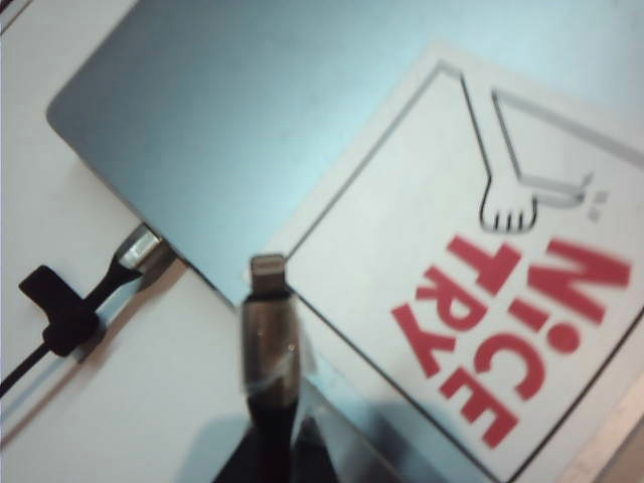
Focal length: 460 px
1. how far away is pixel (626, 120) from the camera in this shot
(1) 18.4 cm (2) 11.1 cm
2
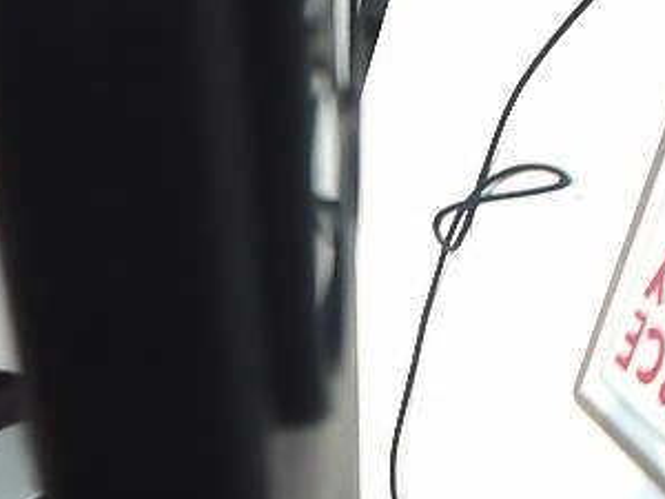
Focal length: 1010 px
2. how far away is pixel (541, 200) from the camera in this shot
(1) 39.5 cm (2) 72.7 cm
1
